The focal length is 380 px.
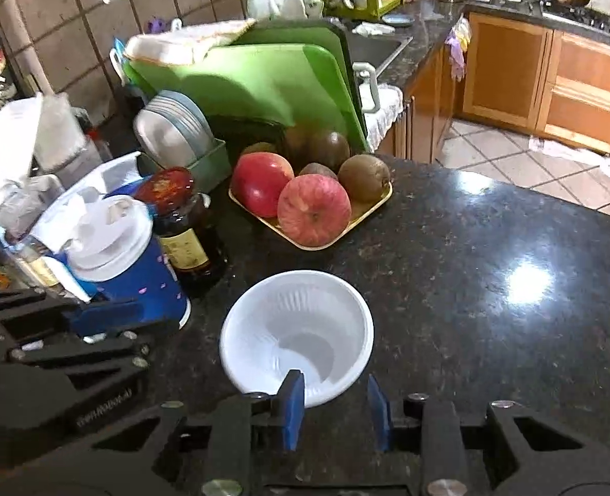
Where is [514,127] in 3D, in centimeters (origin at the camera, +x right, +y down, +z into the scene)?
(142.2, -87.3, 228.9)

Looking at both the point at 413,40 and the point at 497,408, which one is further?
the point at 413,40

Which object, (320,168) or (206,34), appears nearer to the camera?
(320,168)

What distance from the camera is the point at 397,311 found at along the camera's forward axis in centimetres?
39.6

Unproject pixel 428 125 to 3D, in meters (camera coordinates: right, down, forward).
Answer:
(0.563, -0.583, 1.674)

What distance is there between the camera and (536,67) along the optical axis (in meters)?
1.884

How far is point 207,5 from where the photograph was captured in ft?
3.607

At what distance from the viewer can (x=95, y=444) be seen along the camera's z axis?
6.4 centimetres

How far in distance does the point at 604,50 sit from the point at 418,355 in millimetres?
2384

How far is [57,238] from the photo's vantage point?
0.406 m

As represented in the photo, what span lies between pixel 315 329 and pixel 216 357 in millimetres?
112

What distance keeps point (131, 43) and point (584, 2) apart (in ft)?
8.345

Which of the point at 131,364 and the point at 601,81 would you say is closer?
the point at 131,364

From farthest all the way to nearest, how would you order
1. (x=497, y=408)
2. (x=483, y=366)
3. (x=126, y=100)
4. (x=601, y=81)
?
1. (x=601, y=81)
2. (x=126, y=100)
3. (x=483, y=366)
4. (x=497, y=408)

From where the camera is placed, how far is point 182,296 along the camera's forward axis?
1.391ft

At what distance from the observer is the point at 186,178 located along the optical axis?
0.390 m

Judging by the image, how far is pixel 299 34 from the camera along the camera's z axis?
0.560m

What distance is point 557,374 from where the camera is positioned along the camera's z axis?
1.016 feet

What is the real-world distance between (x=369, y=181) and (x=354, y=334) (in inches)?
8.40

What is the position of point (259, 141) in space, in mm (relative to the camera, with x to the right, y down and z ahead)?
(-82, -190, 663)

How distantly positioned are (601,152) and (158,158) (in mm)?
2721

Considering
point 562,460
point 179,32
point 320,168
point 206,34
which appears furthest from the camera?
point 179,32

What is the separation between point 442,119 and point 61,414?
2.254 meters
